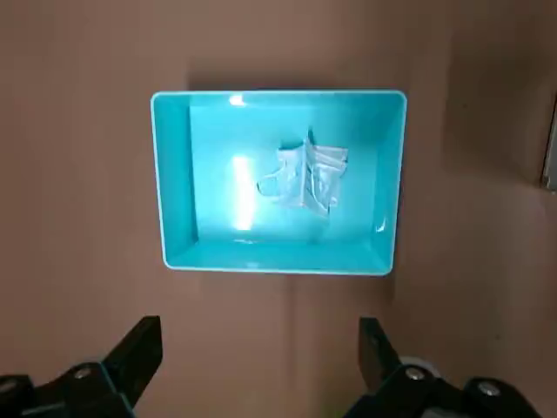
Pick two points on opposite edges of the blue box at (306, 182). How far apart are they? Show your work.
Actual span ≈ 32.3 cm
Edge pixels: (157, 182), (399, 182)
Apparent span = 399 - 157 = 242 px
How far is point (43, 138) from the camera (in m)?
0.55
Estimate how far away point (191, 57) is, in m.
0.51
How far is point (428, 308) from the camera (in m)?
0.58
